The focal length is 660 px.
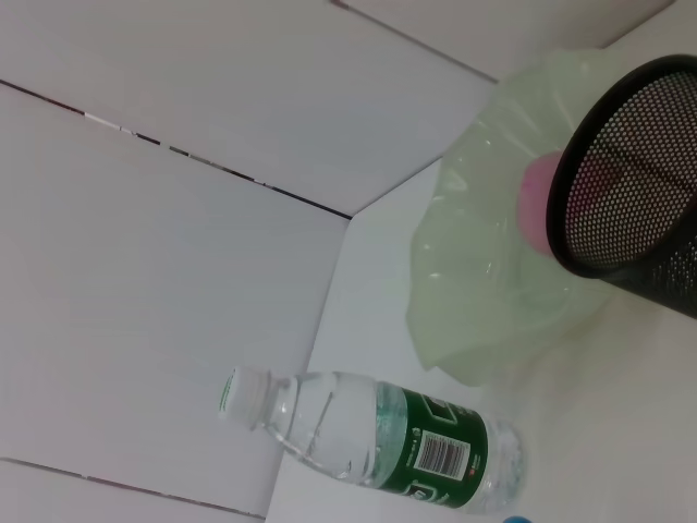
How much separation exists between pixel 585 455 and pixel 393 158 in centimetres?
42.3

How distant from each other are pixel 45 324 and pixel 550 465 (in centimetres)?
59.4

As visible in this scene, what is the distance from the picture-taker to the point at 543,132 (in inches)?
17.59

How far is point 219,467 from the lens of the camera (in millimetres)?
800

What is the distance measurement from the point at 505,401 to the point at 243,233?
1.642 feet

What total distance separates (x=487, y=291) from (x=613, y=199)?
201mm

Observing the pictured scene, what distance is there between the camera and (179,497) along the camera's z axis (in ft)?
2.560

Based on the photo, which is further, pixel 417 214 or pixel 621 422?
pixel 417 214

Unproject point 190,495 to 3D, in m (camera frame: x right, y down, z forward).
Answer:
(-0.195, 0.274, 0.783)

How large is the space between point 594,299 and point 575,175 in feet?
0.338

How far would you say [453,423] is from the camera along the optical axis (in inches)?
14.84

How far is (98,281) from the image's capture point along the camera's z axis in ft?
2.538

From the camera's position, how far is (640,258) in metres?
0.210

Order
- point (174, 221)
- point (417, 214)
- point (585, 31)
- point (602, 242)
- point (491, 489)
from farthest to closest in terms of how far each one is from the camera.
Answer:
point (174, 221), point (417, 214), point (585, 31), point (491, 489), point (602, 242)

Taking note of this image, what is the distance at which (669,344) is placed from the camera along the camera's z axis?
32.1cm

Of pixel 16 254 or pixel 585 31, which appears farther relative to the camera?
pixel 16 254

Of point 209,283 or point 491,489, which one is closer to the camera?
point 491,489

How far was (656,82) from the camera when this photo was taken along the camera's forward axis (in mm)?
242

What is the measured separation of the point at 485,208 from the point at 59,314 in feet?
1.694

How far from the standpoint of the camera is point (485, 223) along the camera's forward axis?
0.485 metres

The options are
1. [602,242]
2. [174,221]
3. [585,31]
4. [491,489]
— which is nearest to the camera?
[602,242]

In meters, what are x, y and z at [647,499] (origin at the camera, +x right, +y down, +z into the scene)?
(0.132, 0.107, 0.302)

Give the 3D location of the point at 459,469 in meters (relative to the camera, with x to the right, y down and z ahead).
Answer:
(0.057, 0.115, 0.369)
